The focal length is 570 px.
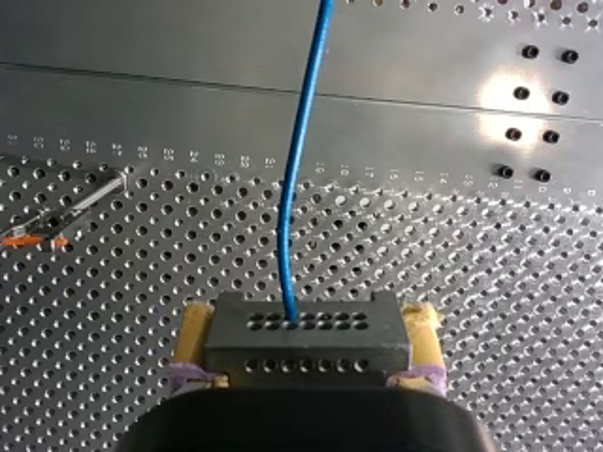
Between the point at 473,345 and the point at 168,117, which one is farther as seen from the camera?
the point at 473,345

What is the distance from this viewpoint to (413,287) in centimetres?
48.4

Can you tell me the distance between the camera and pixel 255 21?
16.55 inches

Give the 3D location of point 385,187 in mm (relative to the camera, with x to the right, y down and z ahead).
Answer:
(67, -31, 456)

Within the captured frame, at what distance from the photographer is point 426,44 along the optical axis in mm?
426

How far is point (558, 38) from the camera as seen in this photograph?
42.6 centimetres

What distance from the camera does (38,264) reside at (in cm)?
47.0

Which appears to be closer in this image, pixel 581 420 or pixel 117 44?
pixel 117 44

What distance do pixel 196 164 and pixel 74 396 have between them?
244mm

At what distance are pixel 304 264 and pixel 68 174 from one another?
0.665 feet

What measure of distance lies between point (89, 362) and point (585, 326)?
0.434 meters

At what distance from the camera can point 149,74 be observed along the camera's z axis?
0.430 meters

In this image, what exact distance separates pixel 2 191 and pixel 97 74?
12.2cm

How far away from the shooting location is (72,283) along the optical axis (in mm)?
475

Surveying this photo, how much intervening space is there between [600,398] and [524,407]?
0.068 m

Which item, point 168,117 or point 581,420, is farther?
point 581,420

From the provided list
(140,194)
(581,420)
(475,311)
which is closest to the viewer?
(140,194)

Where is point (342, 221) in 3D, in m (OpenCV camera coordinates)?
(0.033, -0.004, 0.464)

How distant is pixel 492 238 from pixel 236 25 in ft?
0.863

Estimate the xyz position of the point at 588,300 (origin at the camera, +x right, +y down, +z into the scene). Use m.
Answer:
(0.246, 0.064, 0.486)

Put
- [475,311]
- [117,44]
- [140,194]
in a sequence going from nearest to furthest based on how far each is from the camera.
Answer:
[117,44] → [140,194] → [475,311]

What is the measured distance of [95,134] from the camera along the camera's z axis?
0.442 meters

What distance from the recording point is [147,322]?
1.597 feet
